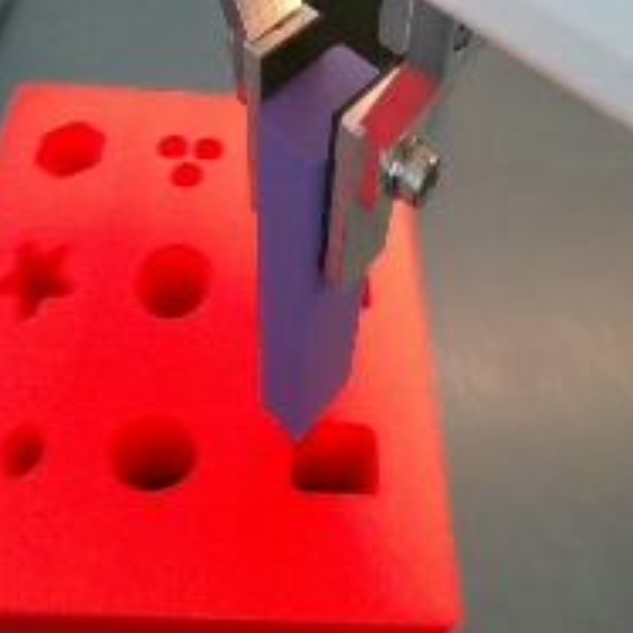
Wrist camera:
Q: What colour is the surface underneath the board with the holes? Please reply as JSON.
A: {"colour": "grey"}
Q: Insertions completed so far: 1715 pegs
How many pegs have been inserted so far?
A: So far, 1715 pegs have been inserted.
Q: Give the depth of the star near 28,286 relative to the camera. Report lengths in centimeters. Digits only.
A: 25.7
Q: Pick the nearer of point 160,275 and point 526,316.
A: point 160,275
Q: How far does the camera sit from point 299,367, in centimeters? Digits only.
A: 16.5
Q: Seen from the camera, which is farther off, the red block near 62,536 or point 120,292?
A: point 120,292
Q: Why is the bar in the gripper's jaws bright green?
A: The bar in the jaws isn't green; it's purple.
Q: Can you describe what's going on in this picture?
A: A metal gripper is holding a purple bar with a pointed lower end above a red block. The block has holes of different shapes, including round ones, a star and a rounded square, and it rests on a grey surface.
